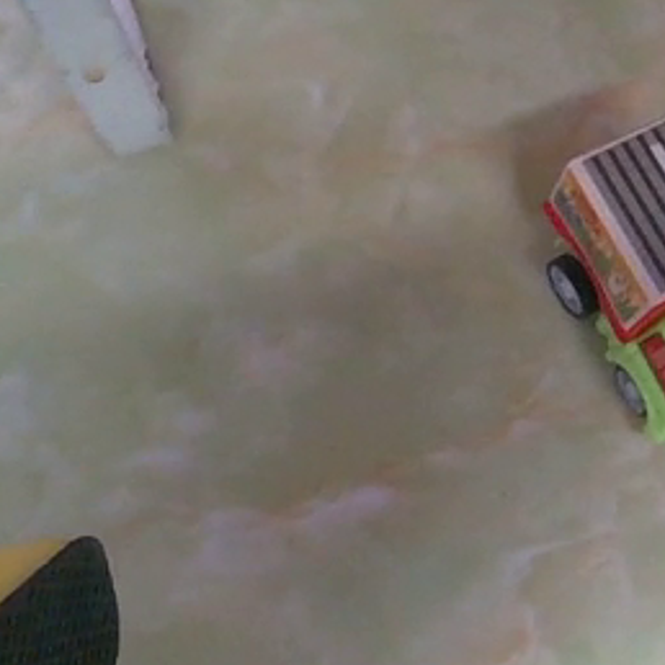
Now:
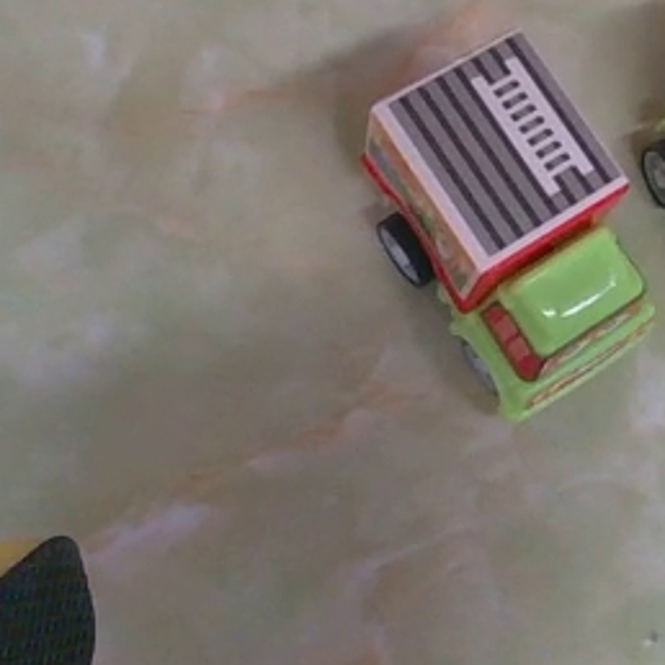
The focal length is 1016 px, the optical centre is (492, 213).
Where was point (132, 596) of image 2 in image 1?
[326, 559]
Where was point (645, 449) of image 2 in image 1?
out of view
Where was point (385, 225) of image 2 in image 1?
[556, 263]
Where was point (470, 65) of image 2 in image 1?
[650, 134]
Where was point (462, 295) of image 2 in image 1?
[626, 326]
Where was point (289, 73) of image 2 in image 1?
[477, 129]
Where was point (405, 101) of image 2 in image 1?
[596, 160]
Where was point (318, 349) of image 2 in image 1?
[490, 365]
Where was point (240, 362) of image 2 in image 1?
[425, 370]
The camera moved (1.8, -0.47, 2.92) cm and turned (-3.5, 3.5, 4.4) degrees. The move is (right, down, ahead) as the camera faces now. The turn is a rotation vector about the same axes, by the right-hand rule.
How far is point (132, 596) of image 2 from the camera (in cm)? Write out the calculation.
In image 1: (326, 559)
Lens distortion: small
With the camera's turn undone = (326, 559) rotated by (3.5, -3.5, -4.4) degrees = (290, 508)
Shift in x = 290 - 132 = 158 px
Pixels from centre = 290 - 492 = -202 px
Depth = (focal length × move right - pixels from centre × move ahead) / shift = (1016 × 1.8 - (-202) × 2.92) / 158 = (1828.8 - (-589.84)) / 158 = 2418.64 / 158 = 15.3 cm
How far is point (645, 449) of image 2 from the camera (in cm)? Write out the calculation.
In image 1: out of view, so can't triangulate
Estimated depth ≈ 16.9 cm
